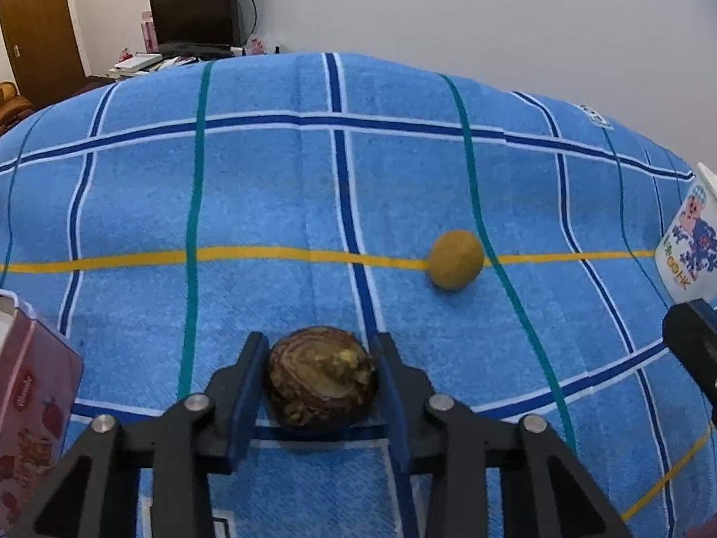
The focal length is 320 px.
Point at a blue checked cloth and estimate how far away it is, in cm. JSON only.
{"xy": [265, 196], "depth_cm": 16.6}
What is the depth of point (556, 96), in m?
0.75
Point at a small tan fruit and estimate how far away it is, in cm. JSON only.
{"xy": [456, 260], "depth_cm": 13.3}
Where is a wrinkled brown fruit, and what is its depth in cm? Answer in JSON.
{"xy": [321, 384], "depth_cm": 9.6}
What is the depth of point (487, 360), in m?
0.12
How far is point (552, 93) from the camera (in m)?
0.75
